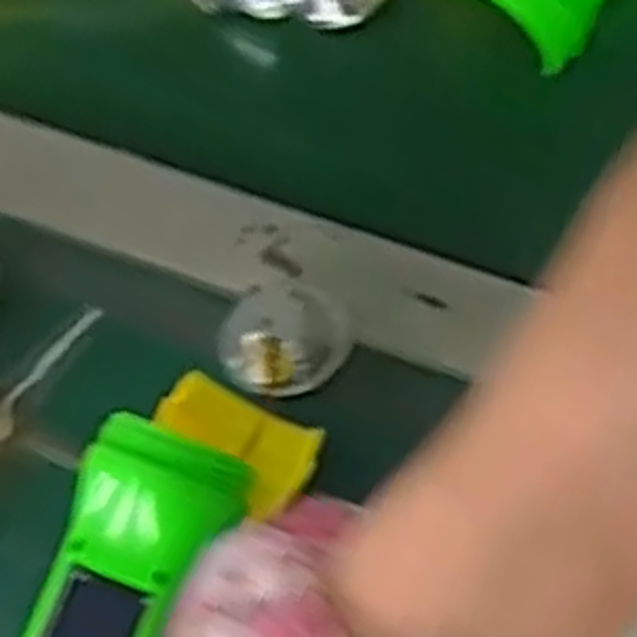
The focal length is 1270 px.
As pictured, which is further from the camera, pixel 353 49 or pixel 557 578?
pixel 353 49

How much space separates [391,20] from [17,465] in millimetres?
226

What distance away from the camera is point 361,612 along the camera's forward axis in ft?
0.784

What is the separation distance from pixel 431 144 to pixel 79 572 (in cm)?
25.2

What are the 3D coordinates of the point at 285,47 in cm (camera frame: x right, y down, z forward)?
(-1.2, -10.8, 52.8)

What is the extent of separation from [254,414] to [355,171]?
0.530 feet

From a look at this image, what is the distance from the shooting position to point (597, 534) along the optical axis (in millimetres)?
225

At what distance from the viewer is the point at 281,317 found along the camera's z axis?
16.76 inches

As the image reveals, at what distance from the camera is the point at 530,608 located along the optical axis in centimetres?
22.8

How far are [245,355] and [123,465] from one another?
2.72 inches

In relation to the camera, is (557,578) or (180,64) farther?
(180,64)

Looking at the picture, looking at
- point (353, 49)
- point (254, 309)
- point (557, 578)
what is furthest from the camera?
point (353, 49)

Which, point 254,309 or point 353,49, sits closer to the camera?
point 254,309

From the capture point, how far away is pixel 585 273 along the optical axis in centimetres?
23.3

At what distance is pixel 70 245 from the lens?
0.466 metres

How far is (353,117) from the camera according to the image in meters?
0.534

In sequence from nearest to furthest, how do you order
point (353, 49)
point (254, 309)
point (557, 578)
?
point (557, 578) → point (254, 309) → point (353, 49)

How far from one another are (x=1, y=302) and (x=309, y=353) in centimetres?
11.6

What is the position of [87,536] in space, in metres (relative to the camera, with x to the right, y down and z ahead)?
(-0.068, 0.065, 0.384)

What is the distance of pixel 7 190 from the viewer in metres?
0.530

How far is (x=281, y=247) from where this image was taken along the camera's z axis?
462 millimetres

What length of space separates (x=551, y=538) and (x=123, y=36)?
37.2cm

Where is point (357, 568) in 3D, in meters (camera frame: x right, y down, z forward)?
(0.007, 0.048, 0.242)
